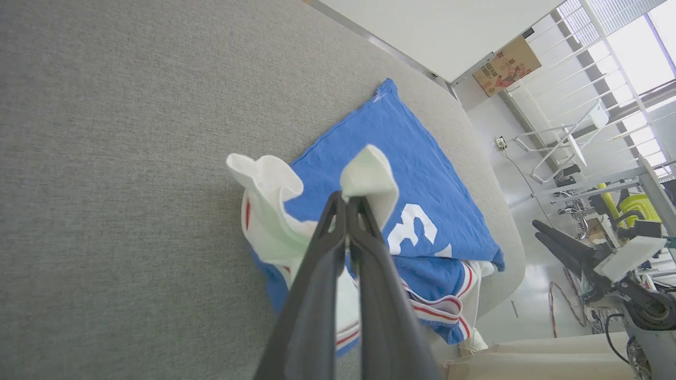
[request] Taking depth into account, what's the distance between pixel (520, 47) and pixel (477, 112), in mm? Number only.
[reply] 810
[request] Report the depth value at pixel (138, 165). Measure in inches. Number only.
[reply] 6.2
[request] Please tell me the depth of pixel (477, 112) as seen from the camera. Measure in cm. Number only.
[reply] 216.2
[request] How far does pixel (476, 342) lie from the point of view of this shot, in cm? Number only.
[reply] 78.2
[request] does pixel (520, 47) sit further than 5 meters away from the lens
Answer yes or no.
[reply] no
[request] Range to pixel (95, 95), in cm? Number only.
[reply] 15.5
